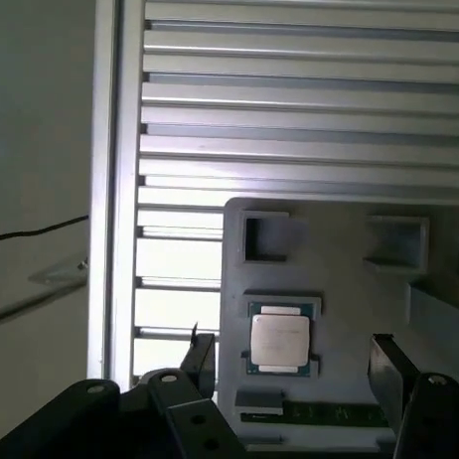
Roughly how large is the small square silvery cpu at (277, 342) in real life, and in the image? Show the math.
Real size ≈ 4.3 cm
Edge pixels: (250, 342), (309, 344)
Size in the image = sqrt((309 - 250)^2 + (344 - 342)^2) = 59 px
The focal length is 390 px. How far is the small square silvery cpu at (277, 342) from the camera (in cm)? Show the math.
Distance from the camera = focal length * real size / size in the image = 390 * 4.3 / 59 = 28.4 cm
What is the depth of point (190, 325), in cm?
30.8
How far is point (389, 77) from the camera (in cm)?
30.0
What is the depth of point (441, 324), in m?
0.242
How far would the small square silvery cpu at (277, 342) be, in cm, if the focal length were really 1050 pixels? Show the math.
Distance from the camera = focal length * real size / size in the image = 1050 * 4.3 / 59 = 76.5 cm
